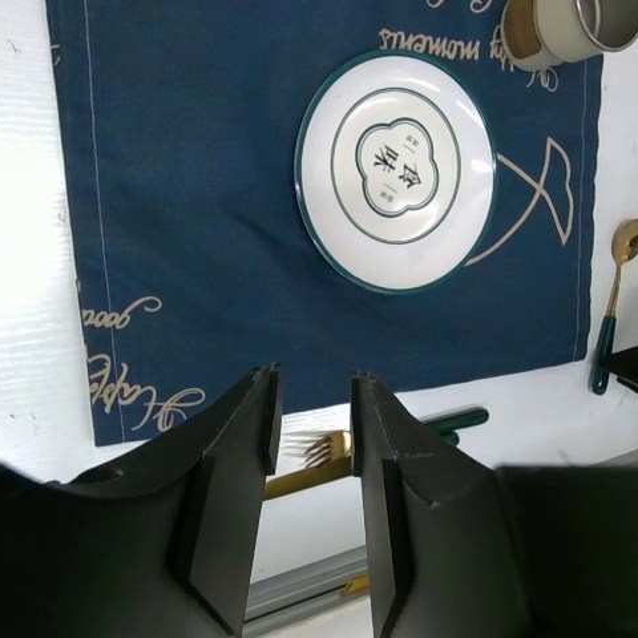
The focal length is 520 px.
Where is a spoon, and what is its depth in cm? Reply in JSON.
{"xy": [630, 235], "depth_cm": 52.7}
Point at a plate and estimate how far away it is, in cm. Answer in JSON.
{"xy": [394, 152], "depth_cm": 40.2}
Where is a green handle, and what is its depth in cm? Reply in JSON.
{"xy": [609, 322], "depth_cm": 54.0}
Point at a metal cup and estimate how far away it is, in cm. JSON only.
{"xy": [548, 33], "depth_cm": 39.6}
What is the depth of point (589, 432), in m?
0.564
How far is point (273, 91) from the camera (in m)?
0.356
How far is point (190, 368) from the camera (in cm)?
36.2
